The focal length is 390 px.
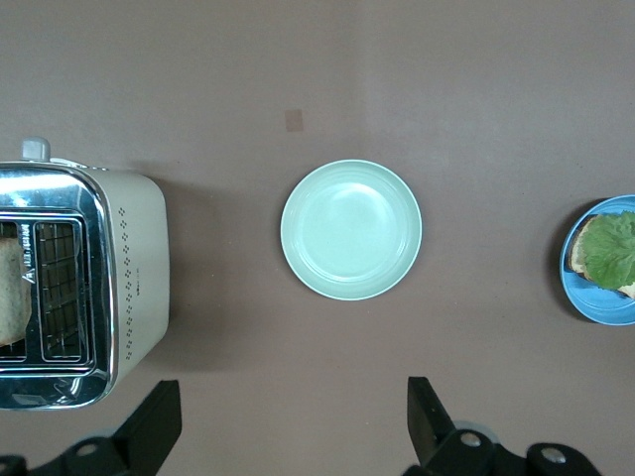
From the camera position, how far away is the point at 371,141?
548 millimetres

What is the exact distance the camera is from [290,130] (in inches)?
21.25

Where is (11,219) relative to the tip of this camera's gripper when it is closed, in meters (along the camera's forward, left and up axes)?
(0.193, 0.280, 0.084)

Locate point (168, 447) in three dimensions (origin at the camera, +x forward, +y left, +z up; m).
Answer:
(0.139, 0.055, -0.075)

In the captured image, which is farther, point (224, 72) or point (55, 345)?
point (224, 72)

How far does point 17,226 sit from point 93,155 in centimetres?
20.2

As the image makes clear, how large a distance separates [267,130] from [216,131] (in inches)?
2.77

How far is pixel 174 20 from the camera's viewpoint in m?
0.51

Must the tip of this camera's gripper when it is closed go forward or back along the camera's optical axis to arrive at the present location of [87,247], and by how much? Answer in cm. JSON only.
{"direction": "forward", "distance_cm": 20.2}

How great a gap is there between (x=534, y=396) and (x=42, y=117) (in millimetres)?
840

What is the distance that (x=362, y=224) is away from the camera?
0.56 metres

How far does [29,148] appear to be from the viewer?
0.41m

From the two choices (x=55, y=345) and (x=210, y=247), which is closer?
(x=55, y=345)

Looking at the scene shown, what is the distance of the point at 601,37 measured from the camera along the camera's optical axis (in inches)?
21.49

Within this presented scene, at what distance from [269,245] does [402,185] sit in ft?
0.68

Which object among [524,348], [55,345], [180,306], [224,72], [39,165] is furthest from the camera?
[524,348]

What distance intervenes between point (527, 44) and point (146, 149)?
55.8 centimetres

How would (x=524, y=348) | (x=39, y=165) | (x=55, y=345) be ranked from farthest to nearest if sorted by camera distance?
1. (x=524, y=348)
2. (x=55, y=345)
3. (x=39, y=165)

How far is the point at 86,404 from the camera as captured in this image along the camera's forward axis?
394mm

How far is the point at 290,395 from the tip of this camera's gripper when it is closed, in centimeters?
46.1

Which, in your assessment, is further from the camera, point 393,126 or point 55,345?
point 393,126

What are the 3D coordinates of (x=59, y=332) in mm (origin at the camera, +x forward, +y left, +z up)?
(402, 276, -95)

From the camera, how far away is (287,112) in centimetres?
53.7

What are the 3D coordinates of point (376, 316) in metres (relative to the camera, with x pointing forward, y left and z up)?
(0.581, -0.084, -0.113)

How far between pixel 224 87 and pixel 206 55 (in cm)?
4.9

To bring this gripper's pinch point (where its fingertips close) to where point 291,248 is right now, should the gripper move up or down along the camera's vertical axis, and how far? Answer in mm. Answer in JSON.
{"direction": "up", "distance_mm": 54}

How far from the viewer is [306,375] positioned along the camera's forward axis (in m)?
0.59
